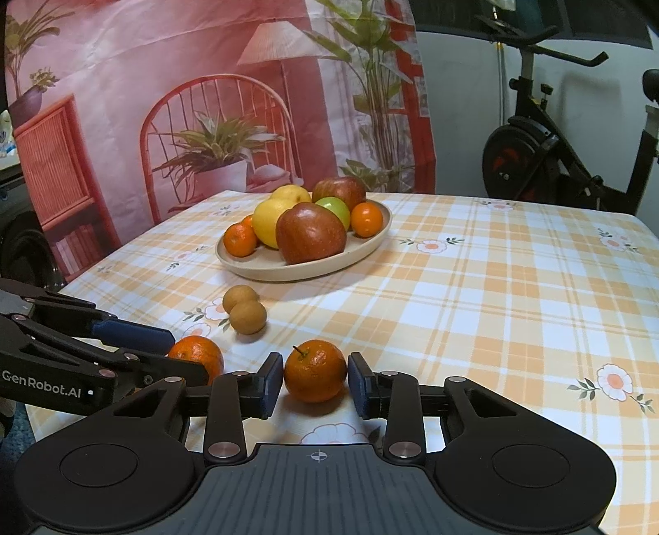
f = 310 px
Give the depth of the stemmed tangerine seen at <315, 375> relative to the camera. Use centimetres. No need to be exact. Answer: ~14 cm.
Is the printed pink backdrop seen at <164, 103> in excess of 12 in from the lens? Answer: Yep.
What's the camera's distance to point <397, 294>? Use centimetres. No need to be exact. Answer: ~24 cm.
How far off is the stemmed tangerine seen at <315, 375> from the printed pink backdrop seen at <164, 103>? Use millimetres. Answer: ~769 mm.
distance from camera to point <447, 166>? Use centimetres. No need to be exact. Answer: ~133 cm.
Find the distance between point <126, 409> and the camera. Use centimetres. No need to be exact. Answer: ~7 cm.
